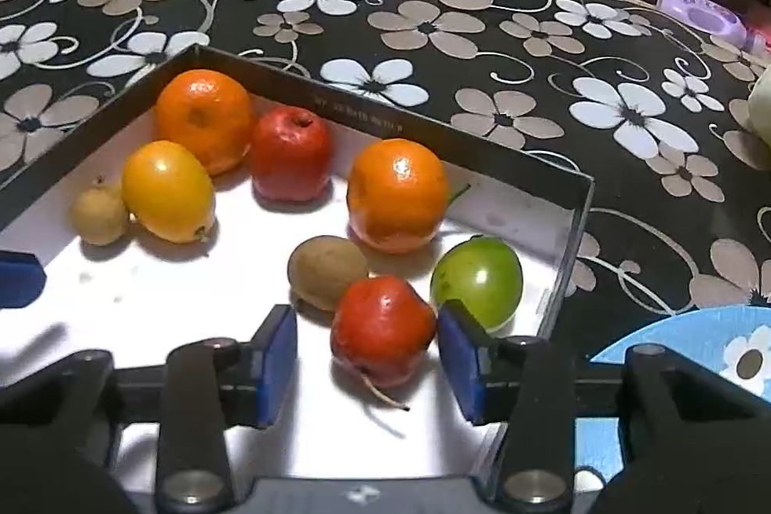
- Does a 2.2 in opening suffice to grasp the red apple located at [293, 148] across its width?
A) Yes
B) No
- A
